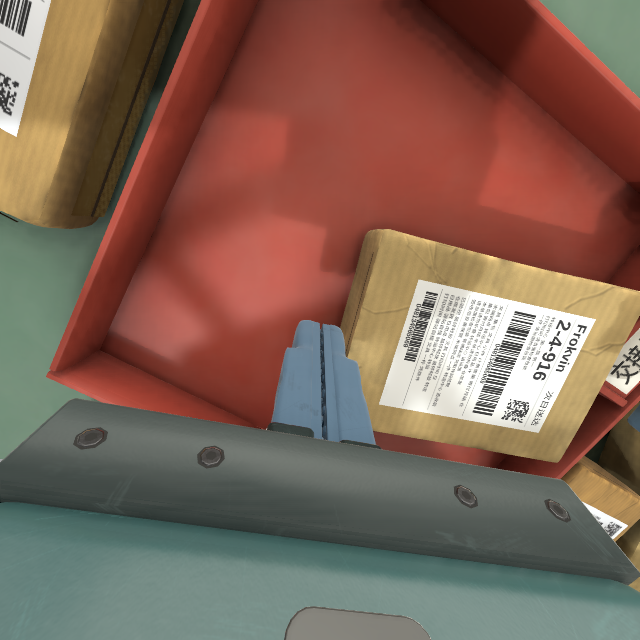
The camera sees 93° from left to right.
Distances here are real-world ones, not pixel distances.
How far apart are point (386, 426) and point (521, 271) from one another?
0.11 m

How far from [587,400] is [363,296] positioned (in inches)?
6.06

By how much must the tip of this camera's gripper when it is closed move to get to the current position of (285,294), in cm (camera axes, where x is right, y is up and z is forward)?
(-2.2, 2.8, 5.5)

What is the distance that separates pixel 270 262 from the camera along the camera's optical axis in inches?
7.89

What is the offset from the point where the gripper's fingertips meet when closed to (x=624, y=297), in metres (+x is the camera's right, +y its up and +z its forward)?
(0.169, 0.022, 0.012)

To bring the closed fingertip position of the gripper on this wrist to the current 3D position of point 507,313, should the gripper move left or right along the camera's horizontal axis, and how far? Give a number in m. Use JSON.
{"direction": "right", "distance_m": 0.104}

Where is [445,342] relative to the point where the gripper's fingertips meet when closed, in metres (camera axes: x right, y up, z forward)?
(0.072, -0.003, 0.015)

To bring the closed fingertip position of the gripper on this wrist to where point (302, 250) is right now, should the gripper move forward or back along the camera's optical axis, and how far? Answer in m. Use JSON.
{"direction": "forward", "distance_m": 0.047}

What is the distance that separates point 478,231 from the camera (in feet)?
0.66

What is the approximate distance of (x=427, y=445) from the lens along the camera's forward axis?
0.25m

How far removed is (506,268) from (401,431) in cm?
11.0

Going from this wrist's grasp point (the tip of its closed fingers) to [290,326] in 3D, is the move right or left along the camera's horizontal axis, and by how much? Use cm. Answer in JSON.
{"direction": "left", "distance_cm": 1.9}

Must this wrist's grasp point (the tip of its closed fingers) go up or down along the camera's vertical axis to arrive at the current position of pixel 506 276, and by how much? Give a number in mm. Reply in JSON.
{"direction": "up", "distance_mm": 33}

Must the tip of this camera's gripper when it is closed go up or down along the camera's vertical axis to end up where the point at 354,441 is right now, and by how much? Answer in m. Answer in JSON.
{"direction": "down", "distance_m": 0.023}

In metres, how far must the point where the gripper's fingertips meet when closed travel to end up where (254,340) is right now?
0.08

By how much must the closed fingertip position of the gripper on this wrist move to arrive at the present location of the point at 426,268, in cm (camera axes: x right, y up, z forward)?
(5.7, 3.7, 0.3)

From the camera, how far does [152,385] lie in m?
0.21

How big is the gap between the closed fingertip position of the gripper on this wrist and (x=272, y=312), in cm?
6.8

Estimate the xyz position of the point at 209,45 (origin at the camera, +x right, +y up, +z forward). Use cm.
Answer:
(-5.2, 13.0, 14.2)

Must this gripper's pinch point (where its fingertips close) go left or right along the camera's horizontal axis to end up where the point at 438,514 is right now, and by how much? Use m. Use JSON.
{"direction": "right", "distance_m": 0.023}
